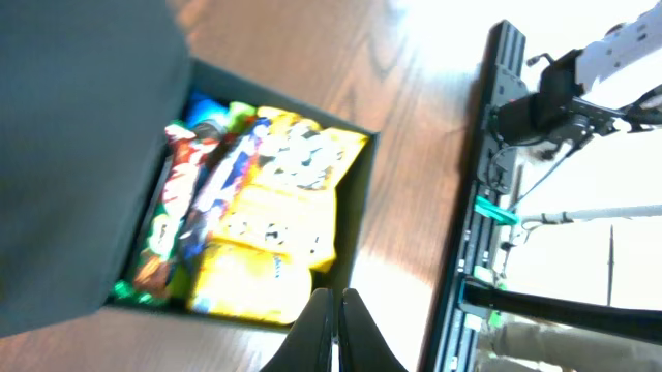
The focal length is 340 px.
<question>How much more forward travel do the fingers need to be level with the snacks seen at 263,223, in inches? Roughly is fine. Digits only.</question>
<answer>7</answer>
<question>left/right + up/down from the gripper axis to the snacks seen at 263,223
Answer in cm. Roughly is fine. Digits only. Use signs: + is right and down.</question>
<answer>(-6, 9)</answer>
